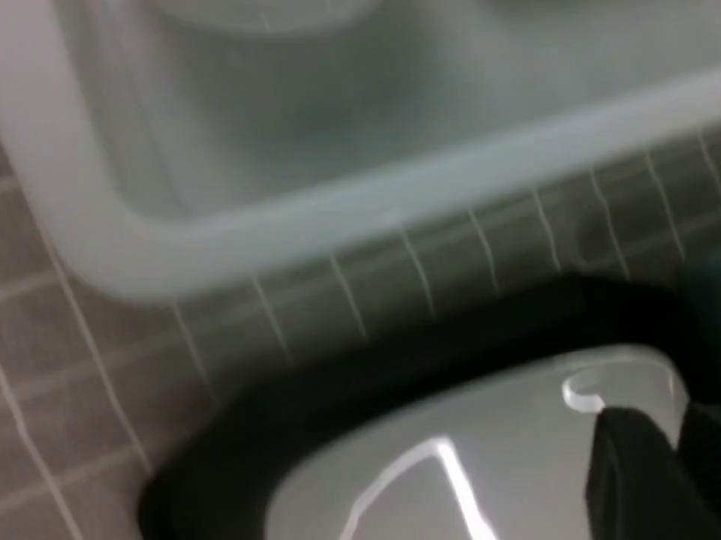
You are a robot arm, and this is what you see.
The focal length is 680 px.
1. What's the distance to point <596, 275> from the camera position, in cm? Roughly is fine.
35 cm
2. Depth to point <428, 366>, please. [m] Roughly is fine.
0.33 m
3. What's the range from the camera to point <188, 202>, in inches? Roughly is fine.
13 in
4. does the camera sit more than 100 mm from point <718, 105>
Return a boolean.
true
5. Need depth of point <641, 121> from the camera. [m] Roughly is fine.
0.22 m
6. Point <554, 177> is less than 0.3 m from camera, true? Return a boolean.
true
